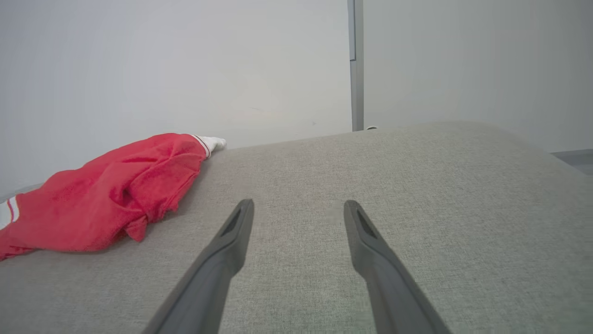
Input: Order the point at (x=86, y=293) and the point at (x=53, y=75) by distance to the camera: which is closest?
Output: the point at (x=86, y=293)
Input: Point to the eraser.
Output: not in view
Input: Using depth, how far is the garment at pixel (x=106, y=203) from the point at (x=39, y=174)?
Output: 77.8 centimeters
